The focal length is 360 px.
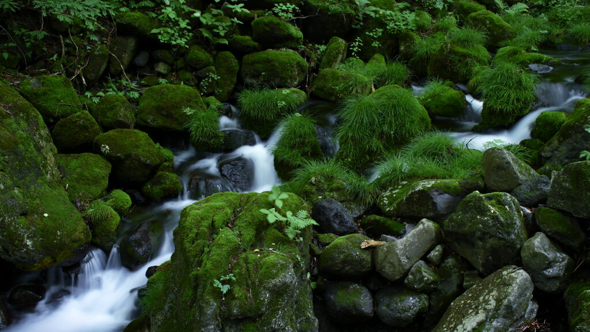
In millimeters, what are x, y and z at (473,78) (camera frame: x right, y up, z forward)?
(3726, 1818, 7414)

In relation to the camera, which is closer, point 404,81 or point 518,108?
point 518,108

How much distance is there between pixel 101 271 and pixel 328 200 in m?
3.28

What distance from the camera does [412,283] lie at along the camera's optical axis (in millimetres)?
3615

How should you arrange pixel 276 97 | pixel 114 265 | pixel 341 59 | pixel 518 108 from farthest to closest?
pixel 341 59, pixel 276 97, pixel 518 108, pixel 114 265

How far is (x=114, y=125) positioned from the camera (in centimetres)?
657

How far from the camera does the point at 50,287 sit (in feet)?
15.1

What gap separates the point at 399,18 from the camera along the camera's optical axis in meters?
9.58

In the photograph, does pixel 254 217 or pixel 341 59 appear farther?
pixel 341 59

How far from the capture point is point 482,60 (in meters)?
8.13

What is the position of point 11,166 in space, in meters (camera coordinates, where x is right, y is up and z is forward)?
(-3.47, -0.01, 4.35)

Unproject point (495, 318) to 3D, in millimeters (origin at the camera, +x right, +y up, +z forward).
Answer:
(1627, -1235, 2885)

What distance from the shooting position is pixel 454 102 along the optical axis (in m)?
7.09

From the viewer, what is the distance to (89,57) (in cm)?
747

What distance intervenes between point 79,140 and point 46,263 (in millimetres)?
2470

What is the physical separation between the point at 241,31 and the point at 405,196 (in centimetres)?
661

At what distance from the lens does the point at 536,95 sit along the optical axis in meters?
6.72

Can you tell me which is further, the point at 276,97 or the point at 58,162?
the point at 276,97

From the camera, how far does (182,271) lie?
3.29 meters

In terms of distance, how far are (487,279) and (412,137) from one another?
3.37 metres

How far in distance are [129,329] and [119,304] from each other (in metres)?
0.99

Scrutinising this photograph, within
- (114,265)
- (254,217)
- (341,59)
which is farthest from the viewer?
(341,59)

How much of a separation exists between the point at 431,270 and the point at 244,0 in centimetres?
845
